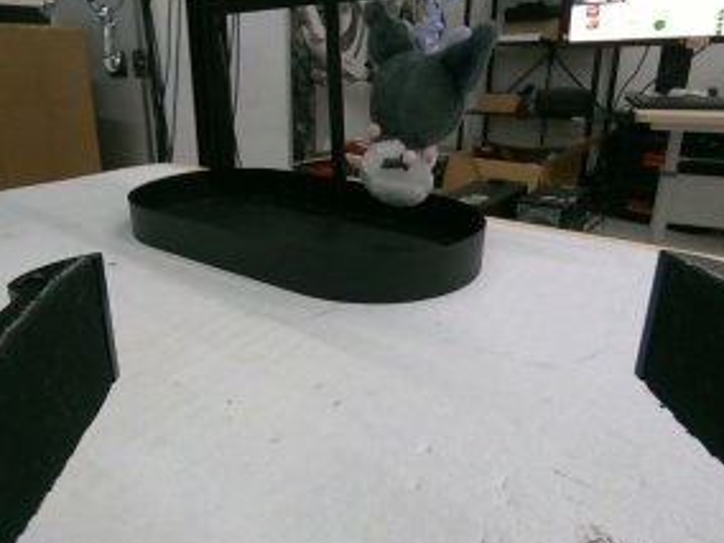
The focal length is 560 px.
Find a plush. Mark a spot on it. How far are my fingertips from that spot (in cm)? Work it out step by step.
Where the fingertips would meet: pixel (359, 284), depth ≈ 11.2 cm
Plush: pixel (429, 67), depth ≈ 35.7 cm
Forward = object depth - fingertip depth = 35.7 - 11.2 = 24.5 cm
Right of the fingertips ≈ 6.4 cm
Down from the fingertips ≈ -12.5 cm
Straight-line distance = sqrt(forward^2 + right^2 + down^2) = sqrt(24.5^2 + 6.4^2 + (-12.5)^2) = 28.2 cm
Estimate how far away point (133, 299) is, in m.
0.328
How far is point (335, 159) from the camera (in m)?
0.455
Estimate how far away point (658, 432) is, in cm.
20.5
